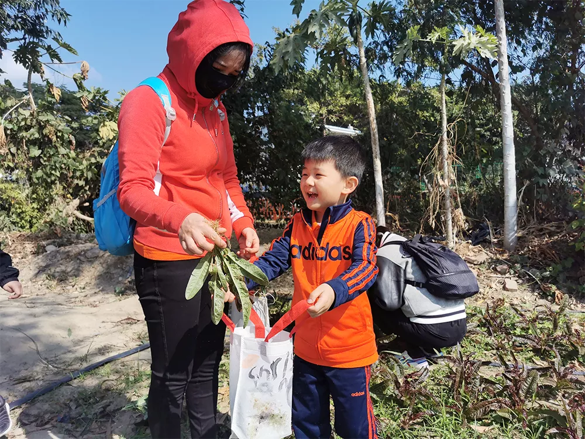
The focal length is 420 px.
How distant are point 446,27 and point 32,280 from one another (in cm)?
626

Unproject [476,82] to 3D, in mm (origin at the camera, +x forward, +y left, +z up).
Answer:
(5684, -2464, 1837)

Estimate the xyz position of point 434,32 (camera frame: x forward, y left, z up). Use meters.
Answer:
(4.43, -1.48, 1.95)

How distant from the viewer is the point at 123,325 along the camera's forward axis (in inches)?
164

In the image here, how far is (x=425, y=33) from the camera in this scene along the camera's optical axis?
5.43 m

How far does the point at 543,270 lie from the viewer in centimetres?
455

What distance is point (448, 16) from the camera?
209 inches

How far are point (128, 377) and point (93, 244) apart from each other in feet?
13.7

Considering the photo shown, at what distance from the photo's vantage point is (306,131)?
6.55 meters

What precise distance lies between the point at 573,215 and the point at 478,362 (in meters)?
3.43

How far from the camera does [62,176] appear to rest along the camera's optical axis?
7.29 m

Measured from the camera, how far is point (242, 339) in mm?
1462

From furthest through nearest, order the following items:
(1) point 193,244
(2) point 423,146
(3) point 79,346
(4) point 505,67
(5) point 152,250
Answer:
(2) point 423,146 → (4) point 505,67 → (3) point 79,346 → (5) point 152,250 → (1) point 193,244

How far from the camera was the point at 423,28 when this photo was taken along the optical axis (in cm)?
545

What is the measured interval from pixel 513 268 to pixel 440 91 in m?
2.17

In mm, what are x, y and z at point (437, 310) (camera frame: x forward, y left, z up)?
(2635, -899, -565)

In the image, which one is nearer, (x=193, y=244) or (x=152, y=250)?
(x=193, y=244)

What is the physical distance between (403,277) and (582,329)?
192cm

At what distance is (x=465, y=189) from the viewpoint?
5871 mm

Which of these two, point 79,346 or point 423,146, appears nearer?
point 79,346

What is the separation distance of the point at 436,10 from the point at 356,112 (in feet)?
31.4

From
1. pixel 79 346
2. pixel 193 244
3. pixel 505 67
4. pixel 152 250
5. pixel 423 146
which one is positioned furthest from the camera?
pixel 423 146
